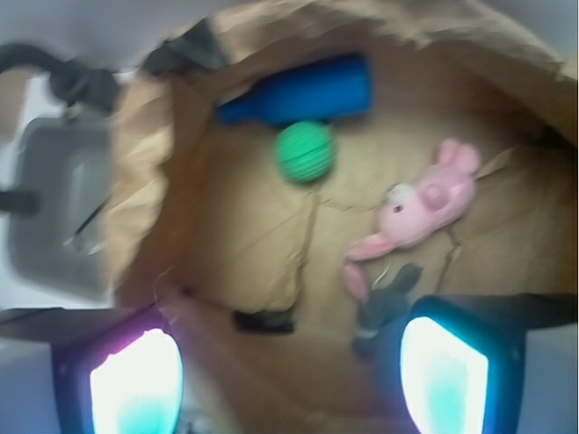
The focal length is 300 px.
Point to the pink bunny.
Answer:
(422,203)

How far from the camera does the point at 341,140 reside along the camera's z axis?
24.8cm

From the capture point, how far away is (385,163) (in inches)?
9.48
